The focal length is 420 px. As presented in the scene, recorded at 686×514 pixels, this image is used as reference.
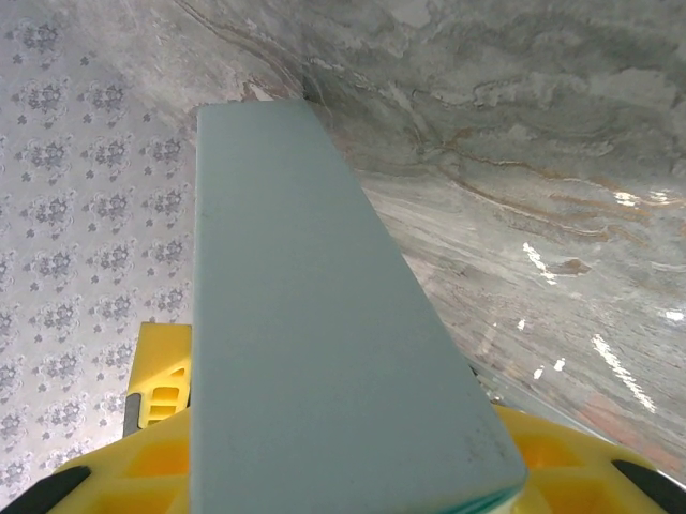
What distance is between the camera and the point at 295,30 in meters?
0.124

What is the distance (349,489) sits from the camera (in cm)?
4.9

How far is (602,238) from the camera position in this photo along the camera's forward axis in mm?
101

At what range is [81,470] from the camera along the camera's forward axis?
0.062 meters

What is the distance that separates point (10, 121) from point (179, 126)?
28.5cm

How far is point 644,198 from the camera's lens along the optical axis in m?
0.081

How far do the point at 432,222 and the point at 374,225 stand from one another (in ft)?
0.303

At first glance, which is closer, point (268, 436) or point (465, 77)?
point (268, 436)

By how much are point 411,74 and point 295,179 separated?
0.126 feet

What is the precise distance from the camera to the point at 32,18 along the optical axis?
0.606m

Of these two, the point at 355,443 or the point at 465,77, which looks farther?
the point at 465,77

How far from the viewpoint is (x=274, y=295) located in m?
0.073

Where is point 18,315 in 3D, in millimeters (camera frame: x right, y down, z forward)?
(-520, 92, 661)

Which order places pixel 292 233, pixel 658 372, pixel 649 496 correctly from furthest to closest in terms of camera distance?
pixel 658 372 → pixel 292 233 → pixel 649 496

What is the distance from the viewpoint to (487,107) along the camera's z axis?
0.092m

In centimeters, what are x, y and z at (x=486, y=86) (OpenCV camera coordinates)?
(3.0, -3.6, 8.7)

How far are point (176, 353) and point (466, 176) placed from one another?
13.8cm
